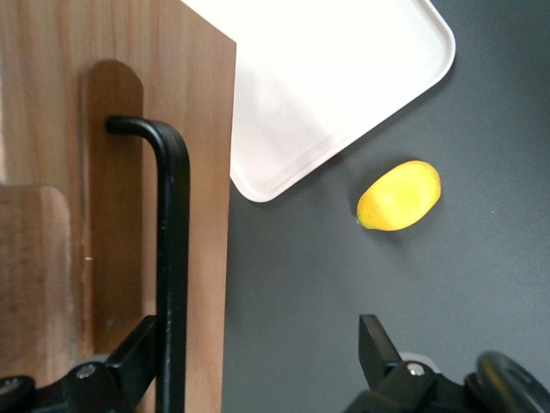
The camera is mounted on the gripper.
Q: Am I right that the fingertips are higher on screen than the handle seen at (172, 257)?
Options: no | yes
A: no
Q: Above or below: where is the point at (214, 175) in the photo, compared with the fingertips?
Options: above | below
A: above
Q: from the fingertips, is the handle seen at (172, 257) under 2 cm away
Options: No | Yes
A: No
